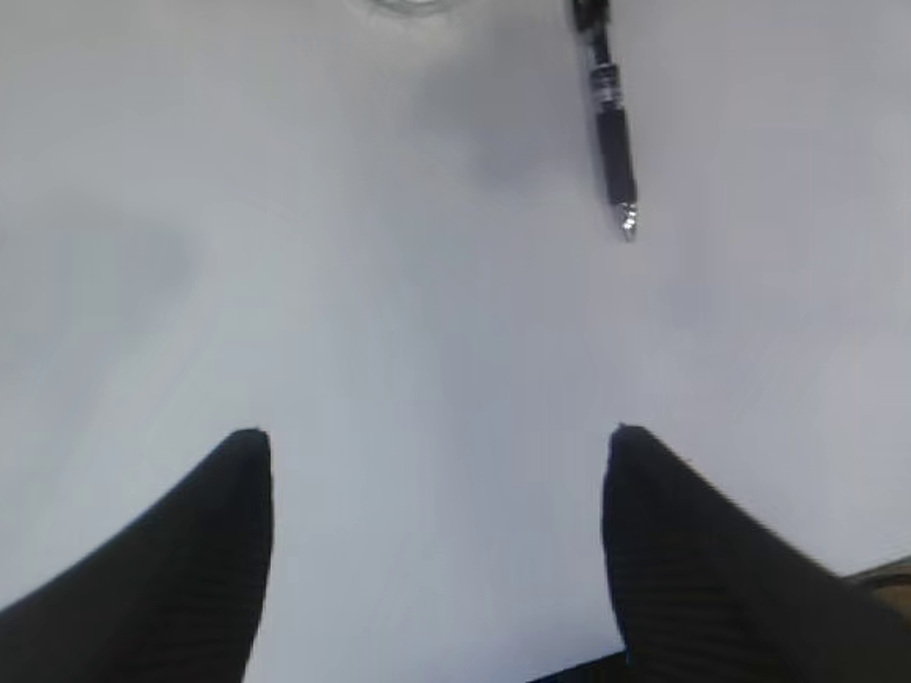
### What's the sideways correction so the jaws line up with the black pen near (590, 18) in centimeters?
right 6.4 centimeters

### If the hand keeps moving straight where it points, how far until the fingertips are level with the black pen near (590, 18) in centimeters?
about 23.3 centimeters

